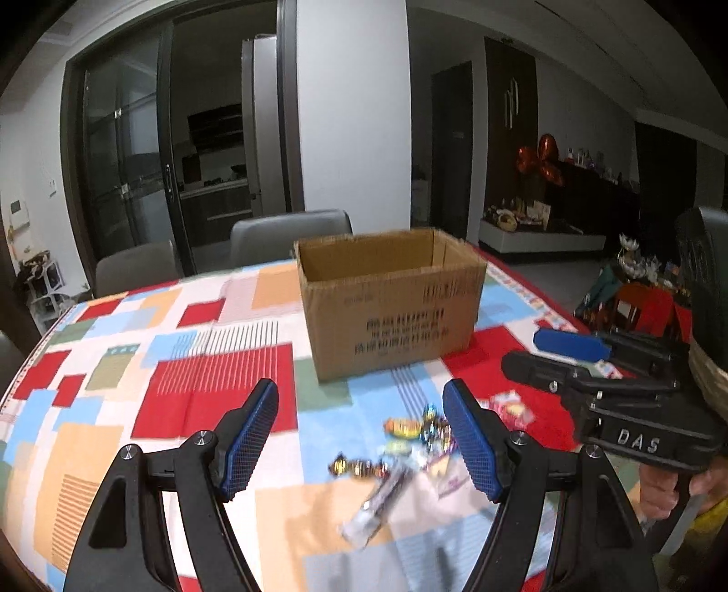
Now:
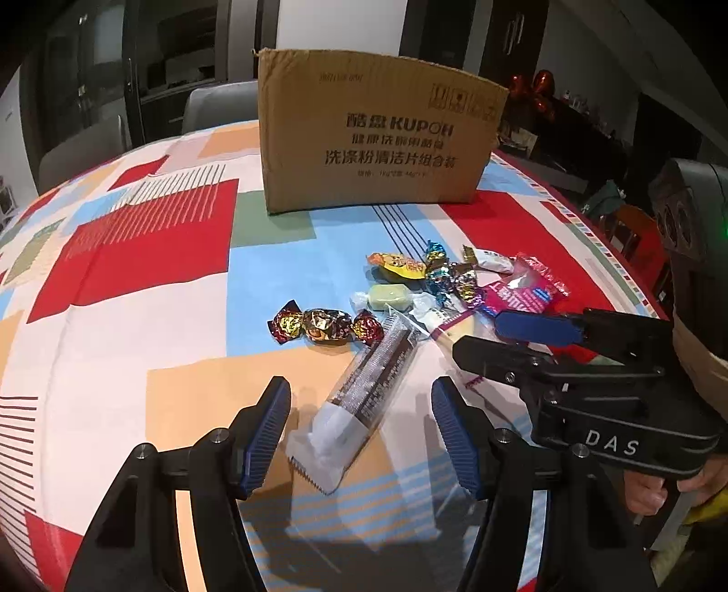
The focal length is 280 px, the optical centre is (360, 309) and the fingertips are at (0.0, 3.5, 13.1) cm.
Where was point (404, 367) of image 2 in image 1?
[402, 491]
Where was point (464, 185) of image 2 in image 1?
[459, 340]
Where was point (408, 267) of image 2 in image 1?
[409, 429]
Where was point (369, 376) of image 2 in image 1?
[382, 494]
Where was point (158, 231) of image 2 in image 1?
[238, 389]
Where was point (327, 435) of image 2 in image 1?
[359, 524]
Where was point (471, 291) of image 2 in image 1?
[448, 440]
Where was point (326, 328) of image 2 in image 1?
[360, 471]
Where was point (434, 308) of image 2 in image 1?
[424, 453]
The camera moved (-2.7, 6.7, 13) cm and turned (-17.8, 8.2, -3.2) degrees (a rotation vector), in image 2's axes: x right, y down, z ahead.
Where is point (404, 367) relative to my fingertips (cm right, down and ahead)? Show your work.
In image 1: (402, 491)
Lens distortion: too large to triangulate
Depth by eye: about 14.7 cm
Right of the camera = (x - centre x) * depth / focal length = (404 - 360) * 14.7 / 280 = 2.3 cm
Down from the camera = (y - centre y) * depth / focal length = (367 - 309) * 14.7 / 280 = 3.0 cm
Offset = (right, down, depth) - fingertips = (2.3, 3.0, 14.7) - (0.0, 3.5, 13.1) = (2.3, -0.5, 1.6) cm
If I closed now, would that point be between the fingertips? no
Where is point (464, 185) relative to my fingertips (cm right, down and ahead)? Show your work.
In image 1: (459, 340)
Lens distortion: too large to triangulate
Depth by eye: about 27.3 cm
Right of the camera: about 11.6 cm
Down from the camera: about -13.8 cm
Offset = (right, down, depth) - fingertips = (11.6, -13.8, 27.3) - (0.0, 3.5, 13.1) = (11.6, -17.3, 14.2) cm
If I closed now, would that point be between the fingertips? no
